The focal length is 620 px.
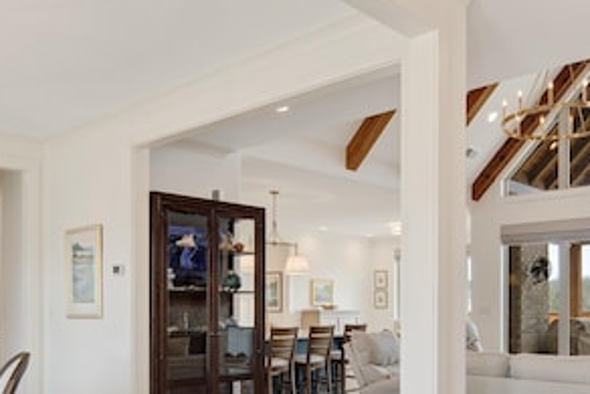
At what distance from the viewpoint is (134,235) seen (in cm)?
468

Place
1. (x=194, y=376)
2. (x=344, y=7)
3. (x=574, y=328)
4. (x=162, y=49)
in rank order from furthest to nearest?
(x=574, y=328) > (x=194, y=376) > (x=162, y=49) > (x=344, y=7)

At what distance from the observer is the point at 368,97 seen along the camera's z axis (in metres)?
4.24

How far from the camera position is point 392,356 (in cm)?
610

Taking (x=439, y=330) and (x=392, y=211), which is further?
(x=392, y=211)

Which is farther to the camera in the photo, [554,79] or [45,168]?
[554,79]

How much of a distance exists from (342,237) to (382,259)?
115 centimetres

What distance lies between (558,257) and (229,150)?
5220 millimetres

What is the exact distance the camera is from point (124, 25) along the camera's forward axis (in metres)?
3.53

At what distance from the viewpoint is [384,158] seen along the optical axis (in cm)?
777

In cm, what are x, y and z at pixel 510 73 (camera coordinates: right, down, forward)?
(139, -78, 402)

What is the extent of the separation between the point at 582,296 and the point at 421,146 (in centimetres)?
665

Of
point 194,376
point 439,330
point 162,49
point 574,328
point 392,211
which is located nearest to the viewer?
point 439,330

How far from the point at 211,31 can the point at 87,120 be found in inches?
81.4

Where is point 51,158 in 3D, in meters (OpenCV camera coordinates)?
(-2.10, -0.30, 5.69)

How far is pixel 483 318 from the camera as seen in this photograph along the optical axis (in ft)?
29.3

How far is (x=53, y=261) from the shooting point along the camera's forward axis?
5.49 m

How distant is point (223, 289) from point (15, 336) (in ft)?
6.78

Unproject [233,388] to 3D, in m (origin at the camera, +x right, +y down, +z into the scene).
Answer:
(-0.52, 1.65, 5.22)

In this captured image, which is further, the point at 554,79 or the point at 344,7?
the point at 554,79

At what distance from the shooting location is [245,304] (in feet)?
17.7

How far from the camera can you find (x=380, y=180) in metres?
7.82

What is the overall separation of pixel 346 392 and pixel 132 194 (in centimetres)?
464
